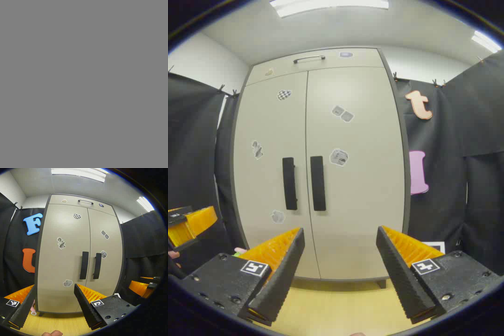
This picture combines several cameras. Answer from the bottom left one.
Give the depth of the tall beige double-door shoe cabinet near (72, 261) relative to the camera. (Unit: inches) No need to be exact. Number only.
13
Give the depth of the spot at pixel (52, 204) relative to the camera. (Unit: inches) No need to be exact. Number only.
13
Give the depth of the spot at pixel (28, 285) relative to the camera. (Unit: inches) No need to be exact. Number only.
21
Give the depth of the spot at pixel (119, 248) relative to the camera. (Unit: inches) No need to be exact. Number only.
18
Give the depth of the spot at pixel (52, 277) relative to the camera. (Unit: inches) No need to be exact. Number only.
12
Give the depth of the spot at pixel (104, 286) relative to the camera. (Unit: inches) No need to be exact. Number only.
15
